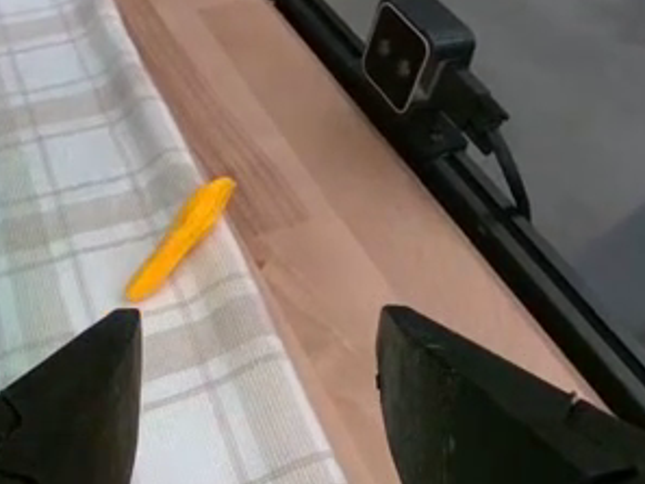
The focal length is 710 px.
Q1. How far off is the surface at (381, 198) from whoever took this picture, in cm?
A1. About 34.0cm

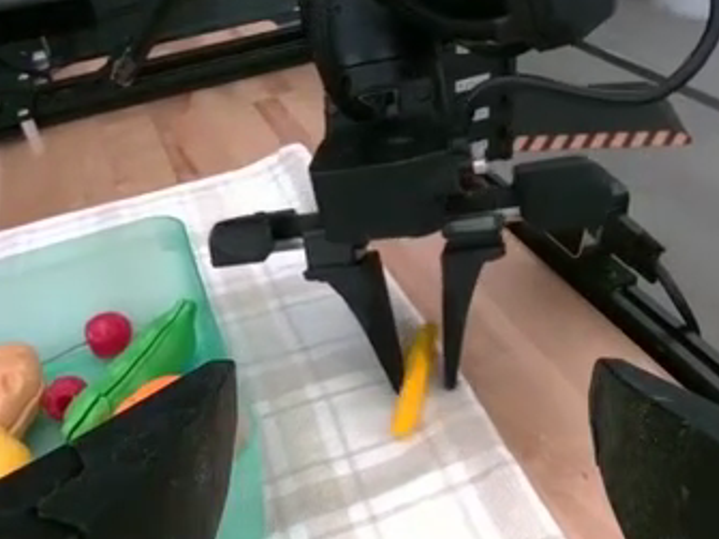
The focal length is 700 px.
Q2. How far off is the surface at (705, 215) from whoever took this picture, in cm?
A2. About 196.3cm

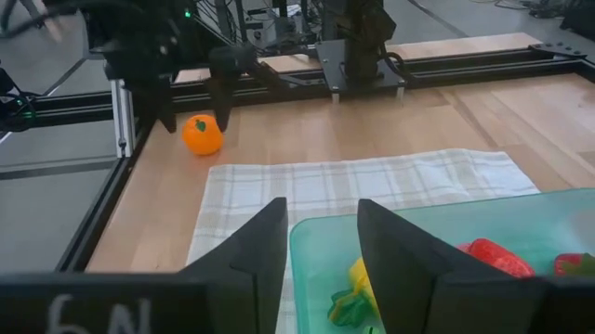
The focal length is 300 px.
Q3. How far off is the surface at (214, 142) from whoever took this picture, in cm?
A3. About 39.8cm

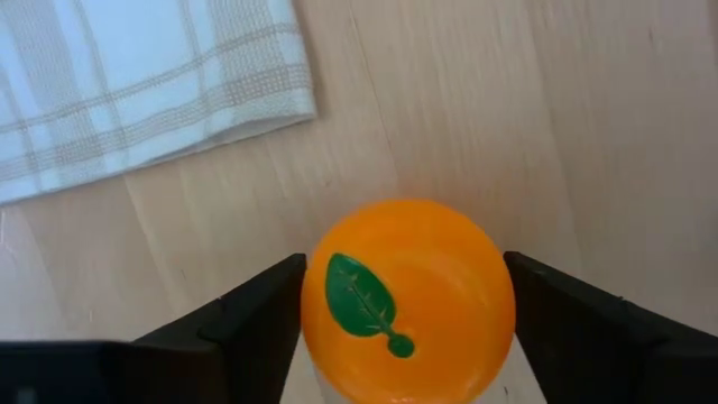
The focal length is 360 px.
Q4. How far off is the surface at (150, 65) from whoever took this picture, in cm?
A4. About 11.1cm

